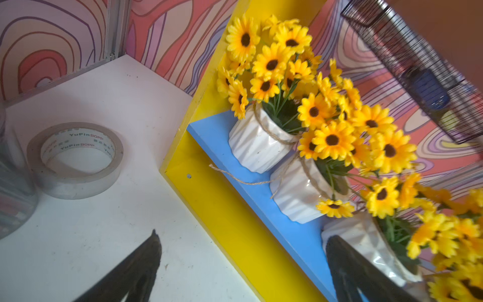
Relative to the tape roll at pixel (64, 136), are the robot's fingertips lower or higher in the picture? lower
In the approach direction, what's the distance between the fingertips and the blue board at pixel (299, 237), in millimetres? about 98 millimetres
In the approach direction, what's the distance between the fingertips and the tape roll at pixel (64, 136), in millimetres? about 165 millimetres
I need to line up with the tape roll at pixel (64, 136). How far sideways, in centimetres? left by 26.0 centimetres
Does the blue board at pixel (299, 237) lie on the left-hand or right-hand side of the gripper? right
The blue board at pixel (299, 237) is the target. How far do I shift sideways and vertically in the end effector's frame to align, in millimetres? right by 81 millimetres, down by 126 millimetres
